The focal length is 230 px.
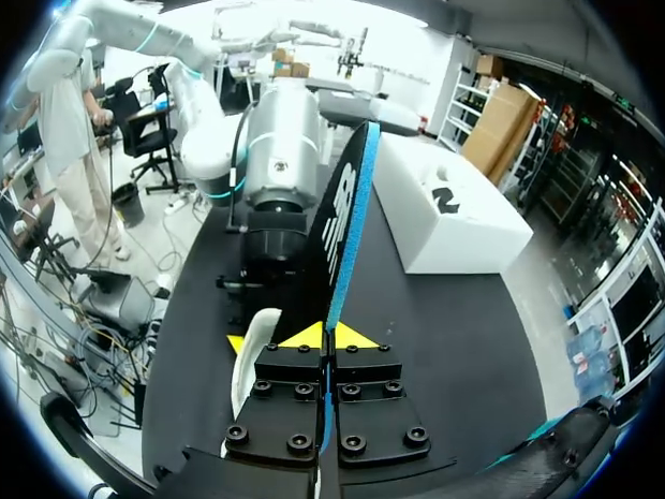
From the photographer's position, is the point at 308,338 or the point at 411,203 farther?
the point at 411,203

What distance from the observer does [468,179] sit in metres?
0.557

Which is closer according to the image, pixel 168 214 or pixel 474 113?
pixel 168 214

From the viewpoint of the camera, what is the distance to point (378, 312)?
349mm

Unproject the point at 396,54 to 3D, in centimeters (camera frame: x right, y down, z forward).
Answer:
(120.9, -358.6, 291.3)

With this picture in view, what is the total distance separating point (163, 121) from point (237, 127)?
1635mm

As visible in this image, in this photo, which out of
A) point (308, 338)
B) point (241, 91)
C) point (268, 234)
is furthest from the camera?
point (241, 91)

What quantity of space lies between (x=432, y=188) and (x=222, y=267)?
55.2 centimetres

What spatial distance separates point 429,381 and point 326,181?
0.522 meters

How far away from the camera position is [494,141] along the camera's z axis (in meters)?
2.240

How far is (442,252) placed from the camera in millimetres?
375

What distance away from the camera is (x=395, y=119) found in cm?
133.2

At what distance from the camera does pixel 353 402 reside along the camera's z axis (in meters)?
0.064

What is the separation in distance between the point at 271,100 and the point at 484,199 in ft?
1.818

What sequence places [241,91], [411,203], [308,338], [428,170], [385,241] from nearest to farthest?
[308,338] < [411,203] < [385,241] < [428,170] < [241,91]

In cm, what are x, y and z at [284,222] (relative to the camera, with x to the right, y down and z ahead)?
(-4.9, -2.7, 22.7)

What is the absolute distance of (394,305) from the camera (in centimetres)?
36.4

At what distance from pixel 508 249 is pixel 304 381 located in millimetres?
511

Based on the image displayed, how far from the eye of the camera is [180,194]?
1.558 m

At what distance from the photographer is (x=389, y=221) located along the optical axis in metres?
0.495

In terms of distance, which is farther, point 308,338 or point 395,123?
point 395,123

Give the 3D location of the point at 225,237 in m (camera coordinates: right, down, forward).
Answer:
(-0.203, -0.021, 0.398)

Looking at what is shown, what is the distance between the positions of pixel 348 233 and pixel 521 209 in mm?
3692
